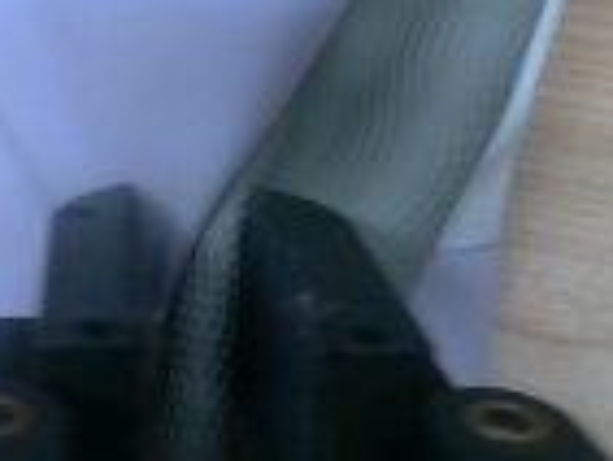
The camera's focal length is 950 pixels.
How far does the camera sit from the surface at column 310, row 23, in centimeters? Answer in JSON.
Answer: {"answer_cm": 9.8}
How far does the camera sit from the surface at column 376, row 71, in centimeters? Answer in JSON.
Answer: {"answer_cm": 11.3}
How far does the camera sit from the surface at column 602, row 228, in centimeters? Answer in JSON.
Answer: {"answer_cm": 14.2}
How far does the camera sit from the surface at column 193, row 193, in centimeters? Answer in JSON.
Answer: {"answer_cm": 9.6}
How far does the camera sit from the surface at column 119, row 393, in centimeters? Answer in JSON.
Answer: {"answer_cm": 7.3}
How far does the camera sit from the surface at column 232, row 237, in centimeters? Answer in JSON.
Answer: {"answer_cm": 9.7}
